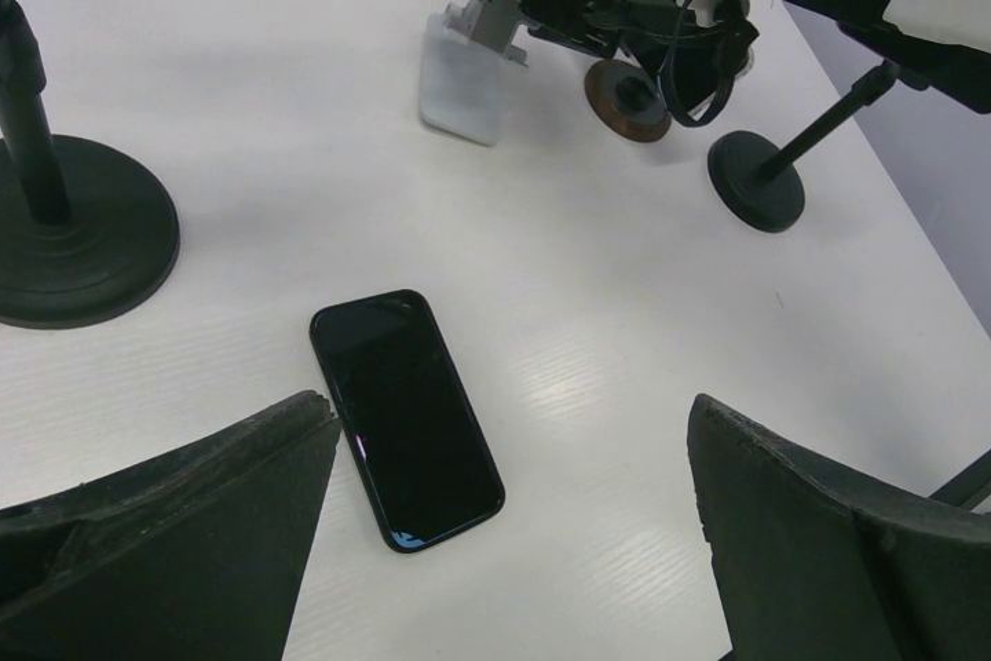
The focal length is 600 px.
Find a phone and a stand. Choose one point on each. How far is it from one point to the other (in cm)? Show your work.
Phone: at (427, 468), depth ~ 34.5 cm
Stand: at (54, 212), depth ~ 29.5 cm
Offset in the image plane ~ 22.6 cm
Depth offset = 34.5 - 29.5 = 5.0 cm
Straight-line distance = sqrt(offset in the image plane**2 + depth offset**2) = sqrt(22.6**2 + 5.0**2) = 23.1 cm
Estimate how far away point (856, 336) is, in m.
0.574
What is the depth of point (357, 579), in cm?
31.7
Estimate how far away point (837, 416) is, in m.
0.520
